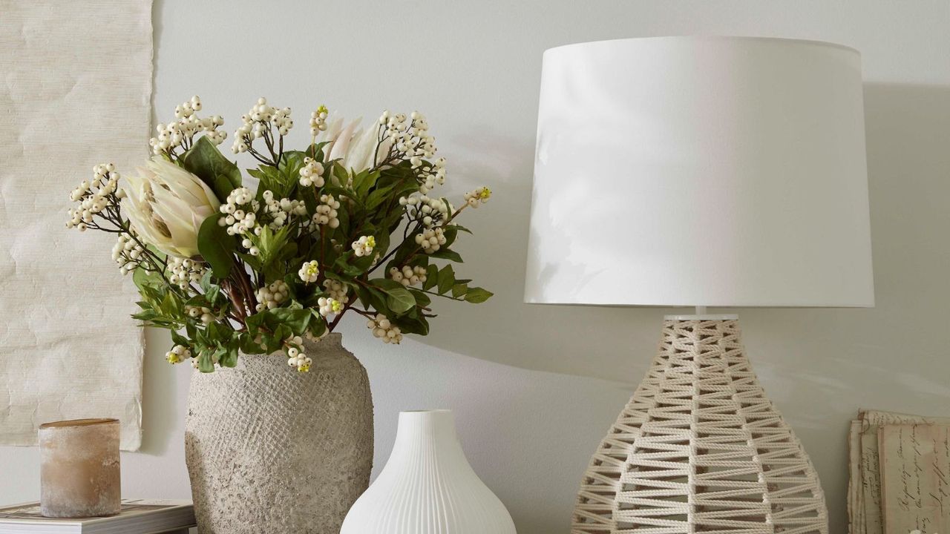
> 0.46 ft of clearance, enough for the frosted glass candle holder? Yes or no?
Yes
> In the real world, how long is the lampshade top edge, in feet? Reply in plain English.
I'd guess 1.1 ft.
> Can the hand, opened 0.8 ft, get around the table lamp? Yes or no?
No
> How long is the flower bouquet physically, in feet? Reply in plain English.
1.6 ft.
